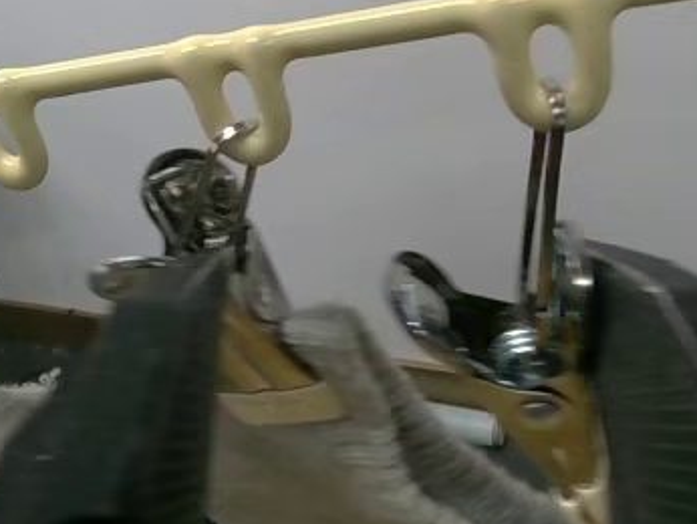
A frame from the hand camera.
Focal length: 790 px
[INFO] closer one (the spot at [575, 317], the spot at [695, 347]): spot at [695, 347]
[INFO] the spot at [637, 301] camera range (m): 0.086
[INFO] line length the spot at [575, 317] to the spot at [637, 301] (m): 0.020
